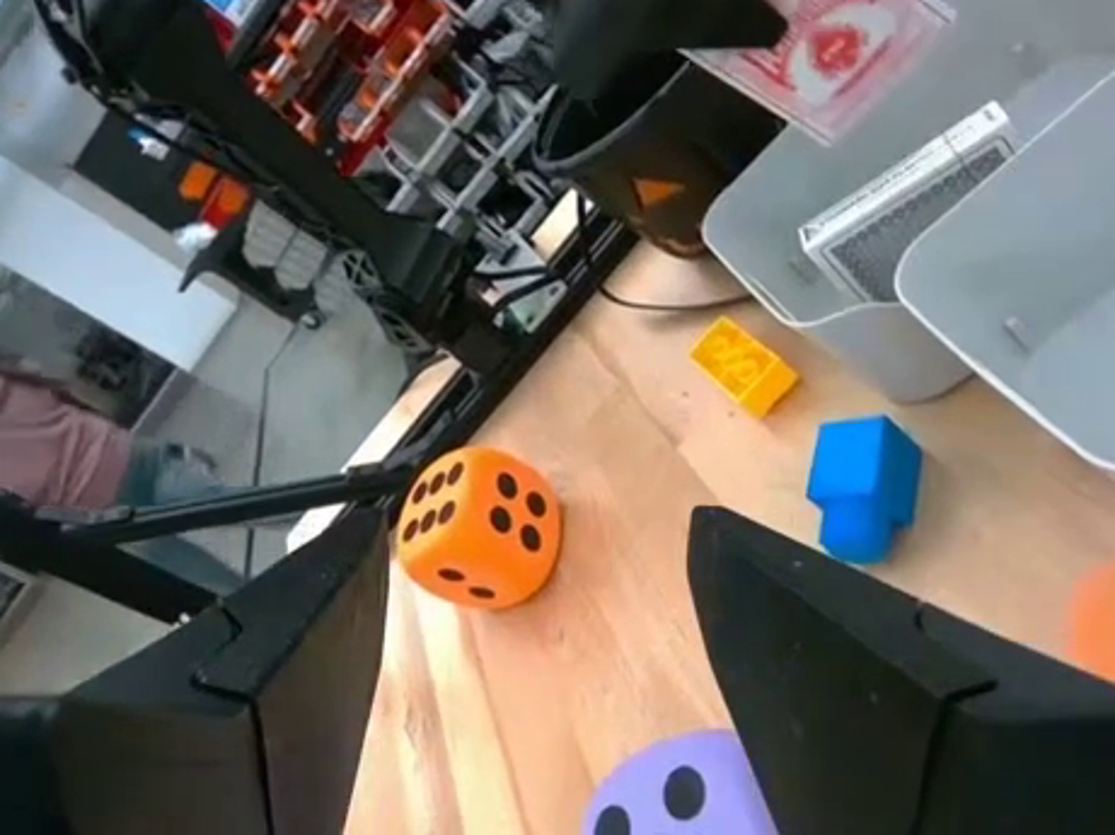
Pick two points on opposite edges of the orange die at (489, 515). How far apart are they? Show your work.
Real size ≈ 9.9 cm
Endpoints: (448, 598), (517, 460)
Size in the image = √((517 - 448)² + (598 - 460)²) = 154 px
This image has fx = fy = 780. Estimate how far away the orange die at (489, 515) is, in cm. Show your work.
Depth = focal length · real size / size in the image = 780 · 9.9 / 154 = 50.1 cm
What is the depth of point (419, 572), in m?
0.494
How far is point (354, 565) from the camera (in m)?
0.083
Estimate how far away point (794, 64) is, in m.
0.315
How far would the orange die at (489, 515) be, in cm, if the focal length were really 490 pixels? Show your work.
Depth = focal length · real size / size in the image = 490 · 9.9 / 154 = 31.5 cm
